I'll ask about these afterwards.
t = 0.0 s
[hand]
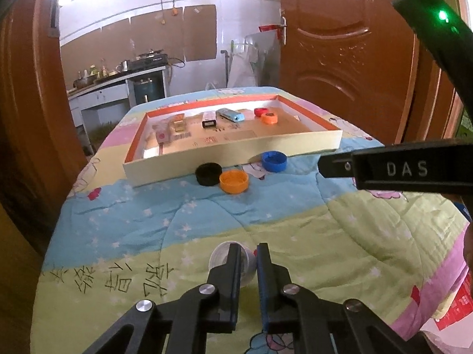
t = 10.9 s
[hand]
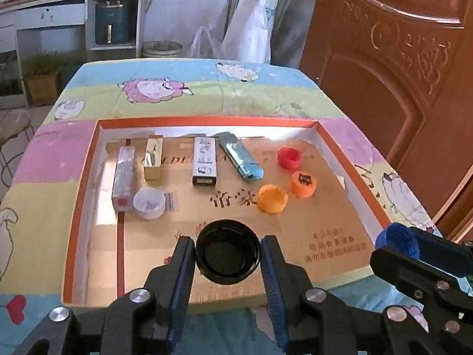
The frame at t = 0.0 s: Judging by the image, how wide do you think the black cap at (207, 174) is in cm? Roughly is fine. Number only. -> 3
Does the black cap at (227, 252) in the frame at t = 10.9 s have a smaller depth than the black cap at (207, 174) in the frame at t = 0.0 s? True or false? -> true
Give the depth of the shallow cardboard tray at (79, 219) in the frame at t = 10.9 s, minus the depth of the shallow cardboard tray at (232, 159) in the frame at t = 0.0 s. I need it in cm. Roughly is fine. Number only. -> -4
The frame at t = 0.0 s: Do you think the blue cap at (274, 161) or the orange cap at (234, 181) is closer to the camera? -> orange cap
